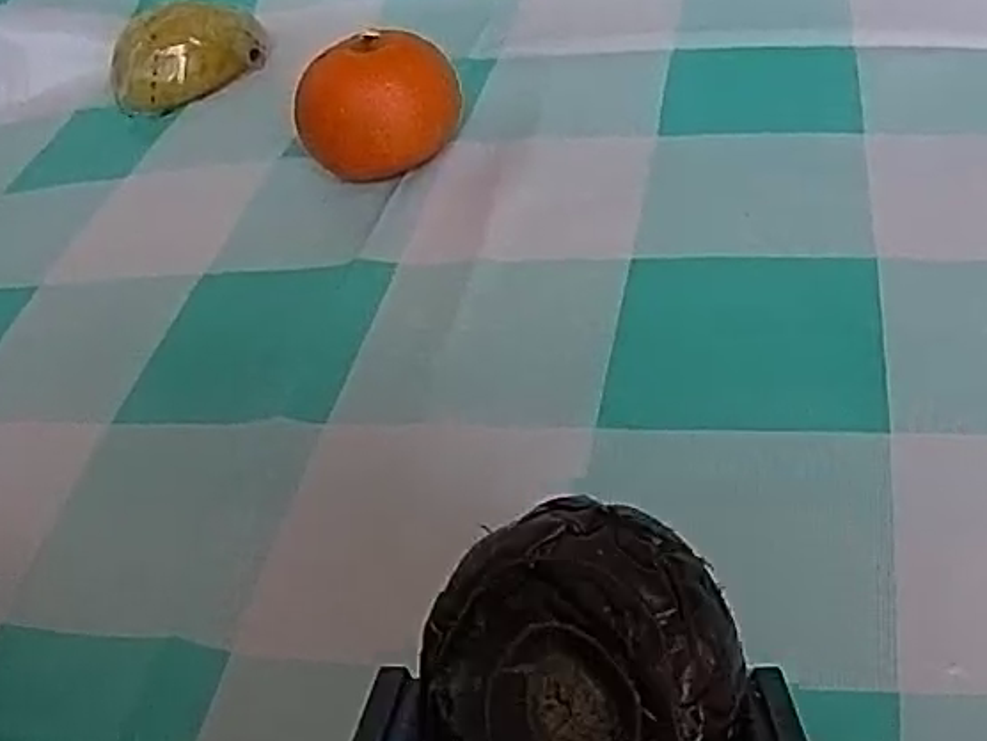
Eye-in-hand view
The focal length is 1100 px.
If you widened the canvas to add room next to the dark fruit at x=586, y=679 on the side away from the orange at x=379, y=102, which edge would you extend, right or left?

right

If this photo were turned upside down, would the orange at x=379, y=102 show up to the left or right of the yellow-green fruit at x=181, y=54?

left

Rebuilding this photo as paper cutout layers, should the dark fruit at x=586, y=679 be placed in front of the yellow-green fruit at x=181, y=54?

yes

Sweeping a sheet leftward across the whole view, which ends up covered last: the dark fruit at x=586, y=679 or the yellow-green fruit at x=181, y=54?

the yellow-green fruit

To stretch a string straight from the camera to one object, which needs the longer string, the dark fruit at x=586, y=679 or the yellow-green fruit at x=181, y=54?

the yellow-green fruit

